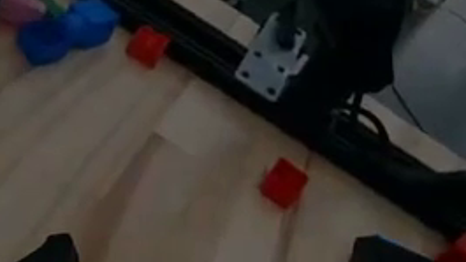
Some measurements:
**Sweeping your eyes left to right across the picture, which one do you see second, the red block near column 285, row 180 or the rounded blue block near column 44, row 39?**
the red block

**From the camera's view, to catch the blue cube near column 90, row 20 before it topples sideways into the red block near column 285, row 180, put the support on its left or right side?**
right

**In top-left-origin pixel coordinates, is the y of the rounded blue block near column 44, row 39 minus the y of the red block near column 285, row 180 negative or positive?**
negative

